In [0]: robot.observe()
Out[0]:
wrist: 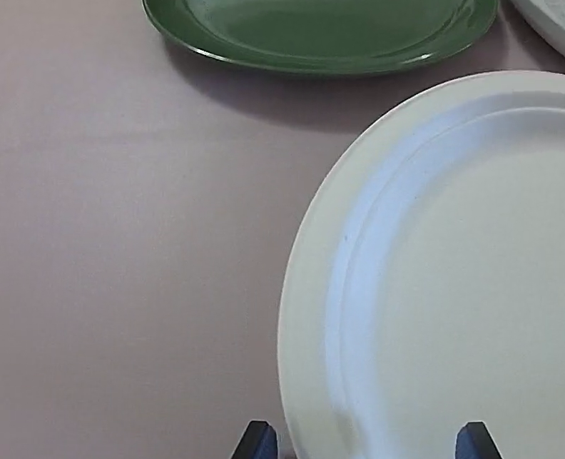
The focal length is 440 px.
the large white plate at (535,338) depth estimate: 133 millimeters
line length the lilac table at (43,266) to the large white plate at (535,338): 190 millimeters
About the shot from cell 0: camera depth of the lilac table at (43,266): 158 millimeters
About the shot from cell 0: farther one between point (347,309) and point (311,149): Point (311,149)
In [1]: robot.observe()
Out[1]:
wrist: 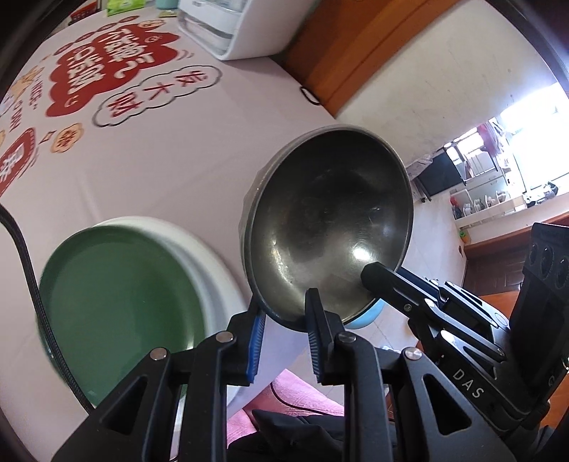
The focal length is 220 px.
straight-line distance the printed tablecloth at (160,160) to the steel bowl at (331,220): 210 millimeters
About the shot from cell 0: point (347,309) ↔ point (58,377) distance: 109 millimeters
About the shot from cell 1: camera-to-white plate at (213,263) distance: 200 millimeters
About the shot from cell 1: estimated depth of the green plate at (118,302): 156 millimeters
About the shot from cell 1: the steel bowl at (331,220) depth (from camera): 138 millimeters
